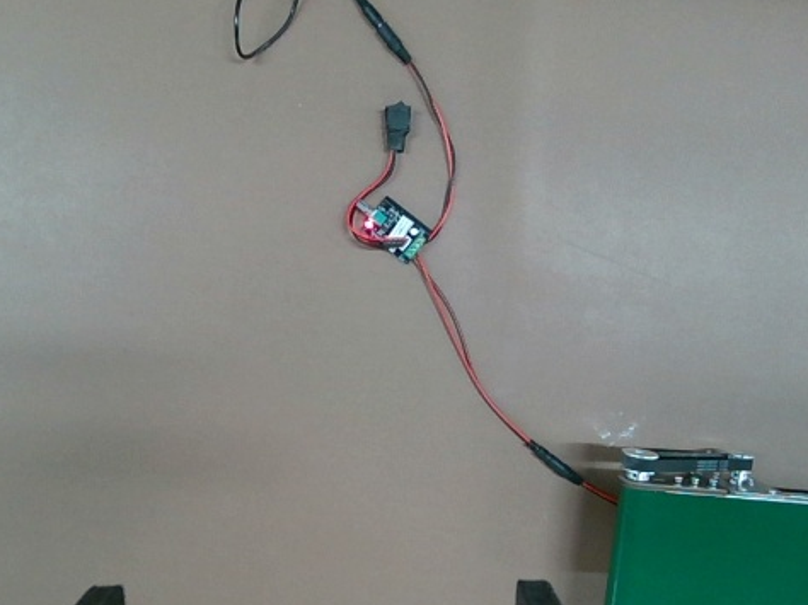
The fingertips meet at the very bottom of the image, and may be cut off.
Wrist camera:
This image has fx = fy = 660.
Check whether the small circuit board seen at (396, 234) sits less than 700 millimeters away from the jaw tips. Yes
